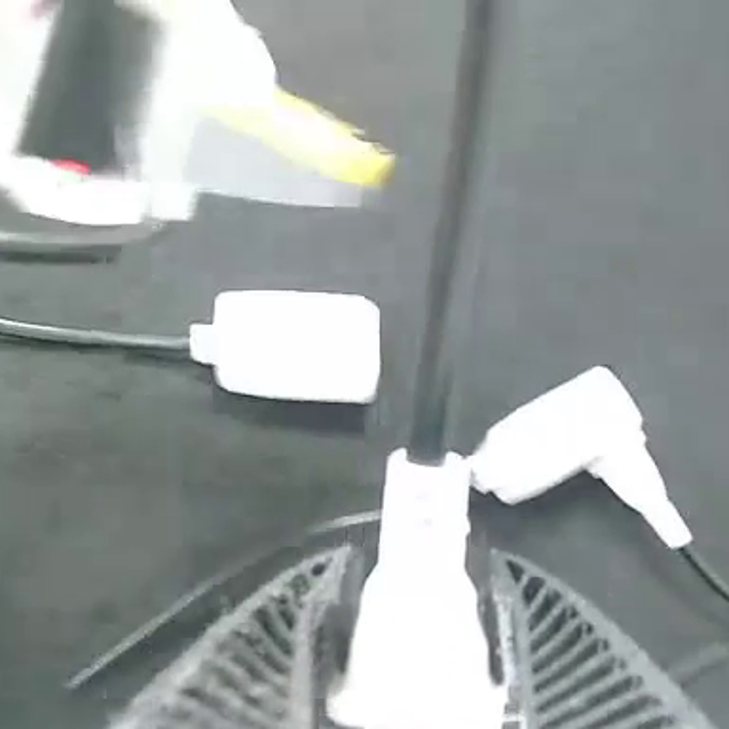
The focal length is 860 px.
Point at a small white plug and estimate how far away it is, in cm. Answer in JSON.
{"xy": [302, 346], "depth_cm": 26.7}
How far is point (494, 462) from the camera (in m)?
0.270
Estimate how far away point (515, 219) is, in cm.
32.6
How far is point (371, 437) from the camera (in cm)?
27.9
